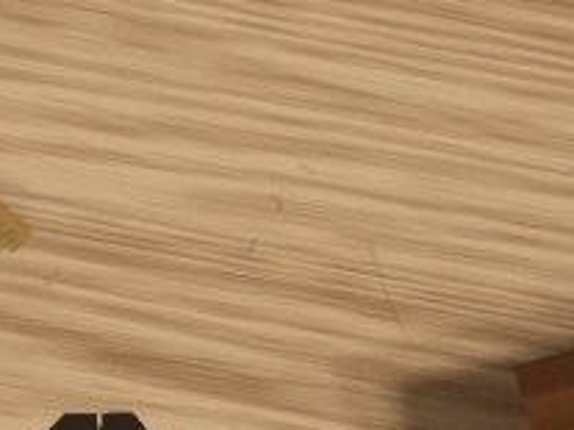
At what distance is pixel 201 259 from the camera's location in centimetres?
21.4

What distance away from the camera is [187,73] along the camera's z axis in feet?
0.632

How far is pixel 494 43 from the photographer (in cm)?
19.4

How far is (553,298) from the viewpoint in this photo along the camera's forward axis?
22.4 centimetres

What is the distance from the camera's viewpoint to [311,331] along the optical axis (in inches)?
8.85

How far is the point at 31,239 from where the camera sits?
0.208 meters

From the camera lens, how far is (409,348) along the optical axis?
9.00 inches
